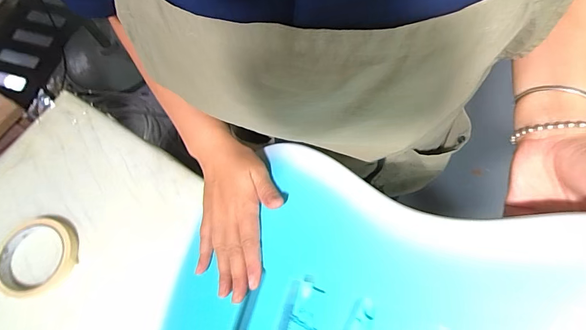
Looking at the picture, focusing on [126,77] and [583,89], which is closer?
[583,89]

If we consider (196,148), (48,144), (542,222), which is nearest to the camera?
(542,222)

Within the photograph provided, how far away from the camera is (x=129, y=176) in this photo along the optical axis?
1.572 feet

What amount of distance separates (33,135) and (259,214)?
0.369 meters

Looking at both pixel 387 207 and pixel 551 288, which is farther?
pixel 387 207

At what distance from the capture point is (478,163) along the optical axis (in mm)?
1236

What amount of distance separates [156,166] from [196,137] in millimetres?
148

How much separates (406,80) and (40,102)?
4.381 feet

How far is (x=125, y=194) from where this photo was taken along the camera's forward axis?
1.547 ft

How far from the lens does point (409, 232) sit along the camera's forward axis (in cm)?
28.1

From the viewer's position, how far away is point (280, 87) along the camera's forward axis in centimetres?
19.8

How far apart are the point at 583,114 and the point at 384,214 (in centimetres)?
16.2

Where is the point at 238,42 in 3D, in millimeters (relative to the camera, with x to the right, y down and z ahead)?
(-29, -65, 181)

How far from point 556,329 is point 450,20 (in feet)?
0.642

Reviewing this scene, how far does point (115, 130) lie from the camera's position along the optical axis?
50.2 cm

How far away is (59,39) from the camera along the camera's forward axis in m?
1.280

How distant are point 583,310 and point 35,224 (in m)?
0.569

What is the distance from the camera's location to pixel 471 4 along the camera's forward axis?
144 millimetres

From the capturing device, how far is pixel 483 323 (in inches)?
9.13

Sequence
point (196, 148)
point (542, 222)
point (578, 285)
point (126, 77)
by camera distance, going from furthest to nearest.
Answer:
point (126, 77) → point (196, 148) → point (542, 222) → point (578, 285)

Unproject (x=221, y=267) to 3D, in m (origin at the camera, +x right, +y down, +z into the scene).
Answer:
(-0.071, 0.102, 0.345)

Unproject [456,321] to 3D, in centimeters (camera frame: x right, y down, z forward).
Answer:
(11.8, 11.3, 24.3)

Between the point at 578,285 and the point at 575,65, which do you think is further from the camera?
the point at 575,65
